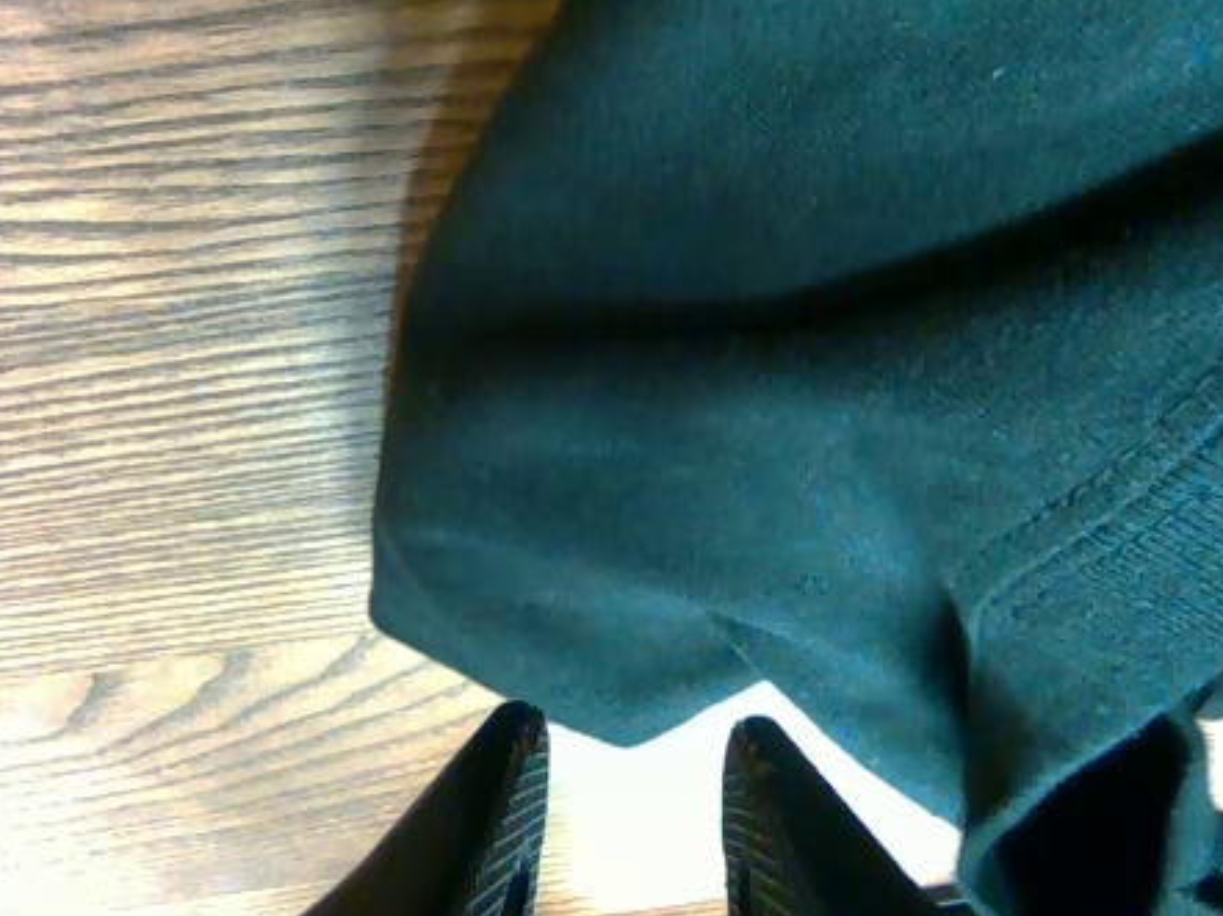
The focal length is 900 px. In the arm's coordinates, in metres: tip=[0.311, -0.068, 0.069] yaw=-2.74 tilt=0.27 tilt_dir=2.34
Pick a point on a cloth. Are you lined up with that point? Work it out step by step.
Cloth: pixel (961, 355)
Where the gripper would land: (598, 378)
Offset right in the picture ≈ 0.053 m
Offset up in the picture ≈ 0.009 m
Picture right, in the arm's axes = (cos(yaw), sin(yaw)) = (cos(-2.74), sin(-2.74)) = (-0.920, -0.391)
Picture up, in the arm's axes = (-sin(yaw), cos(yaw)) = (0.391, -0.920)
Move = offset right · picture right + offset up · picture up = 0.053 · (-0.920, -0.391) + 0.009 · (0.391, -0.920) = (-0.045, -0.029) m
Goal = tip + move = (0.311, -0.068) + (-0.045, -0.029) = (0.266, -0.097) m
Length of the move = √((-0.045)² + (-0.029)²) = 0.054 m
Lined up (within 0.02 m)? 0.054 ≥ 0.02, so no
